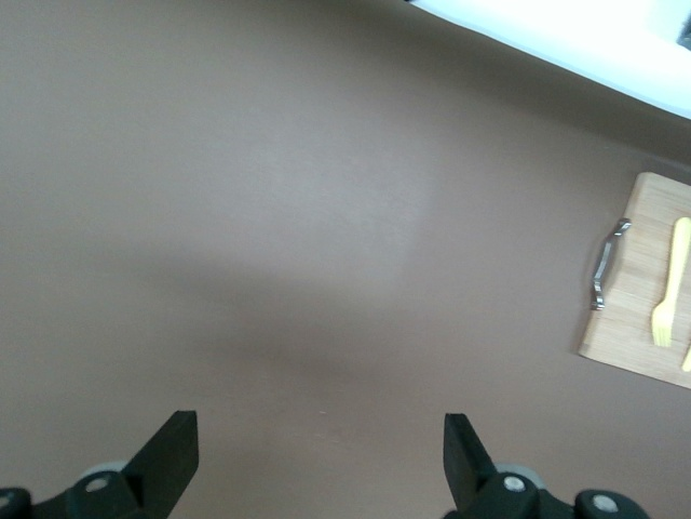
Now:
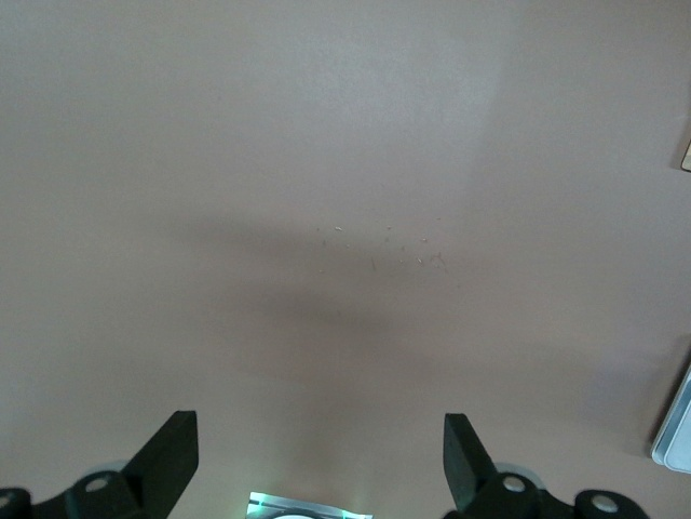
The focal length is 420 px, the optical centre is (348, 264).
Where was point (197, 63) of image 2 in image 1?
[90, 213]
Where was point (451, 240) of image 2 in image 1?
[353, 415]
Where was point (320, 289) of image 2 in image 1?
[203, 462]
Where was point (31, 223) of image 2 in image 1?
out of view
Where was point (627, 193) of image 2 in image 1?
[530, 375]
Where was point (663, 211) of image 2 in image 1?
[564, 395]
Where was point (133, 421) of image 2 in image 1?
out of view
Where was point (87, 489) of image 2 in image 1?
on the gripper
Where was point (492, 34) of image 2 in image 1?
[400, 216]
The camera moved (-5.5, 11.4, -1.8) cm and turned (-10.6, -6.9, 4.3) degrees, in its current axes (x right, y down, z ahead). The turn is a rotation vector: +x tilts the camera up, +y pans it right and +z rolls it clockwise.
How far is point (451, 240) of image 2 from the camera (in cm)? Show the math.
Match in image 1: (353, 415)
Lens distortion: small
Corrected for the turn = (353, 415) rotated by (10.6, 6.9, -4.3) degrees = (411, 330)
Shift in y = 330 - 240 = 90 px
Pixels from centre = 330 - 264 = 66 px
Depth = (focal length × move down - pixels from centre × move ahead) / shift = (420 × 11.4 - 66 × (-1.8)) / 90 = (4788 - (-118.8)) / 90 = 4906.8 / 90 = 54.5 cm
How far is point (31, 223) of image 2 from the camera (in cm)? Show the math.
Match in image 1: out of view, so can't triangulate
Depth by eye ≈ 53.4 cm
